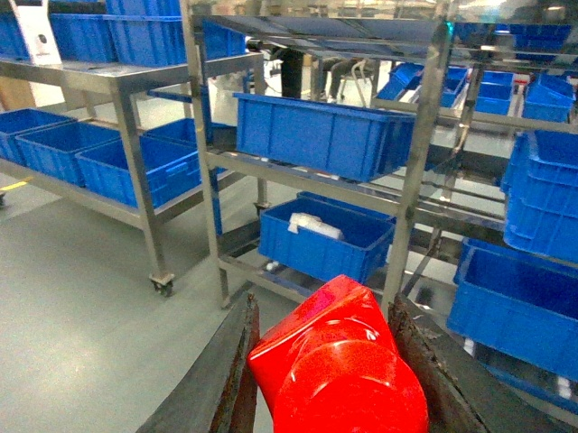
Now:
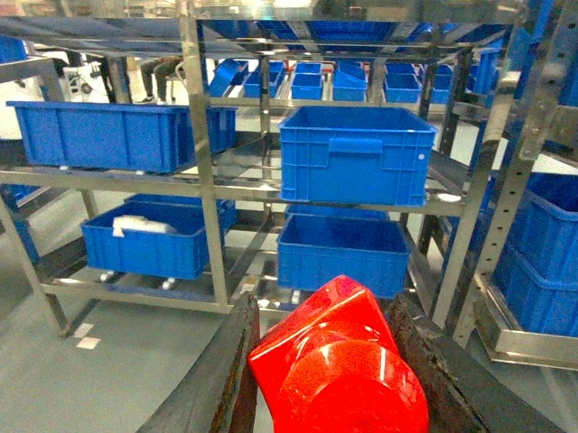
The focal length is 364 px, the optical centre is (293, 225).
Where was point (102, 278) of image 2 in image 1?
[268, 267]
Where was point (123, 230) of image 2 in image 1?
[298, 227]
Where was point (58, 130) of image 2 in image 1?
[269, 123]
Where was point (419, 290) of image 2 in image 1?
out of view
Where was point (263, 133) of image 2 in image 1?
[454, 150]
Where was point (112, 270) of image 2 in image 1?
[277, 261]
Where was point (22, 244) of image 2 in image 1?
[212, 221]
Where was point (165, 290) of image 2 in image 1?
hidden
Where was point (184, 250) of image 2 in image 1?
[353, 261]
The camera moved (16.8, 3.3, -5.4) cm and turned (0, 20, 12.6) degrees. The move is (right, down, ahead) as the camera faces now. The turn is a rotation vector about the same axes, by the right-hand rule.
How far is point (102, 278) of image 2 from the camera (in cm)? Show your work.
In image 1: (268, 267)
Lens distortion: small
With the camera's turn undone = (268, 267) rotated by (0, -20, -12.6) degrees = (144, 290)
Parallax in x = 144 − 102 = 42 px
Pixels from centre = 144 − 293 = -149 px
Depth = (focal length × move right − pixels from centre × move ahead) / parallax = (364 × 16.8 − (-149) × (-5.4)) / 42 = (6115.2 − 804.6) / 42 = 5310.6 / 42 = 126.4 cm
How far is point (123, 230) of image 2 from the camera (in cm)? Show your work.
In image 1: (298, 227)
Lens distortion: small
With the camera's turn undone = (298, 227) rotated by (0, -20, -12.6) degrees = (168, 241)
Parallax in x = 168 − 123 = 45 px
Pixels from centre = 168 − 293 = -125 px
Depth = (focal length × move right − pixels from centre × move ahead) / parallax = (364 × 16.8 − (-125) × (-5.4)) / 45 = (6115.2 − 675) / 45 = 5440.2 / 45 = 120.9 cm
